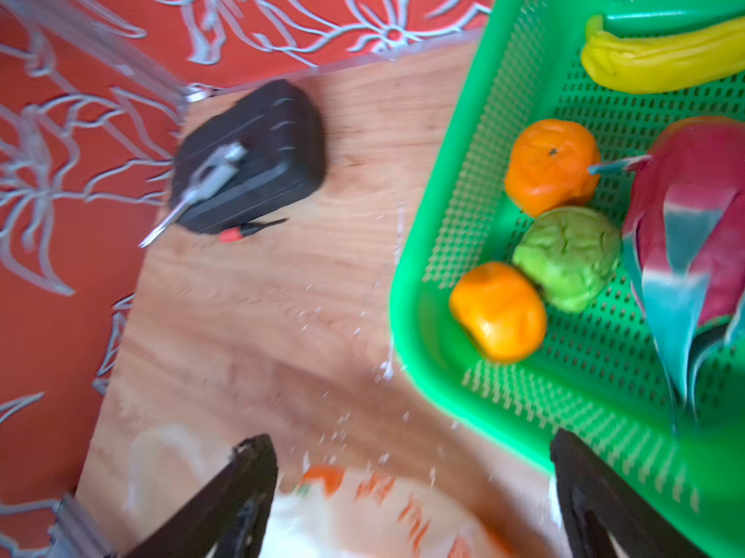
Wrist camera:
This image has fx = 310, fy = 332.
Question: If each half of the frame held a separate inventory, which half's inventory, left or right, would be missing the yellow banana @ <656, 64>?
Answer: left

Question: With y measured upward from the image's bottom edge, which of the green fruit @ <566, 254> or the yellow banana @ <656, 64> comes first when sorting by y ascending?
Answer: the green fruit

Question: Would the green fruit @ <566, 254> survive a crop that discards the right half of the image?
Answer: no

